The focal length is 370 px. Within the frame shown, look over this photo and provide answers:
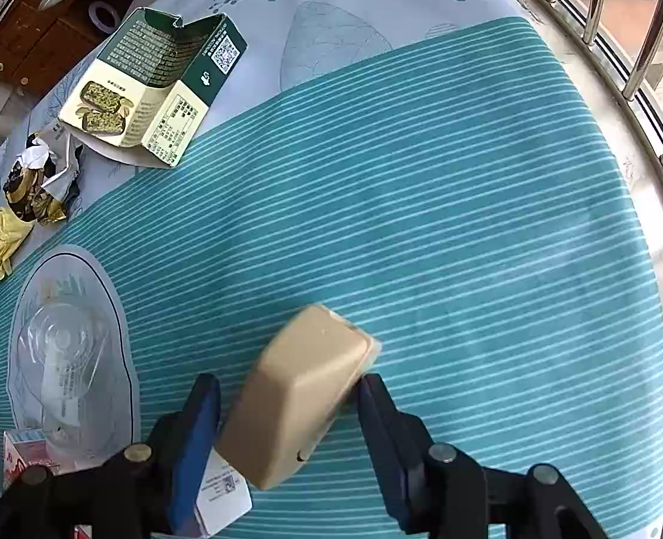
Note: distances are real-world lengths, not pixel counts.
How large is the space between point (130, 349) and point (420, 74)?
0.196 meters

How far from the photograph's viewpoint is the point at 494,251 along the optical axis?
0.120 metres

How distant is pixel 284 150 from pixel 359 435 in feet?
0.403

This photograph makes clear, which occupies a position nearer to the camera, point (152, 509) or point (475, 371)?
point (152, 509)

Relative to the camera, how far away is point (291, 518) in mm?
125

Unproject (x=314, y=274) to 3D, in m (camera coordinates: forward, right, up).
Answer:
(0.142, -0.007, -0.002)

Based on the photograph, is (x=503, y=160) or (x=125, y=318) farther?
(x=125, y=318)

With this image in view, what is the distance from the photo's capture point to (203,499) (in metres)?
0.106

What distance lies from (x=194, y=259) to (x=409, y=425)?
123 millimetres

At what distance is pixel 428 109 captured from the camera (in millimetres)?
138

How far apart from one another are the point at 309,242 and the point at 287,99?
0.074 meters

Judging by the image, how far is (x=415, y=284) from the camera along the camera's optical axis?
128 millimetres

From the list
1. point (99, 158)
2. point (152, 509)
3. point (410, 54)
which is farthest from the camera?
point (99, 158)

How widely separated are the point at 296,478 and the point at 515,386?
3.55 inches

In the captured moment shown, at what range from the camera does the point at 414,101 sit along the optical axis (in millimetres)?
141

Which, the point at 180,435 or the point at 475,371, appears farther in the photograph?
the point at 475,371

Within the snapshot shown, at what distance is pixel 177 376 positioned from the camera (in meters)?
0.155

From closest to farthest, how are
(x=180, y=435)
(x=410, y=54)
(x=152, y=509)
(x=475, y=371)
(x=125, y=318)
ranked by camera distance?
(x=152, y=509)
(x=180, y=435)
(x=475, y=371)
(x=410, y=54)
(x=125, y=318)

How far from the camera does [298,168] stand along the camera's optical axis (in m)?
0.153

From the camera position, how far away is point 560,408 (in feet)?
0.336

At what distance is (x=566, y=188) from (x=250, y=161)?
0.447 ft

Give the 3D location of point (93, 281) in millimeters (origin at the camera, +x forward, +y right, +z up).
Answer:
(188, -144, -6)

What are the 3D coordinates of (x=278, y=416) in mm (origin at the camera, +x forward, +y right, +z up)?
(97, -15, -42)
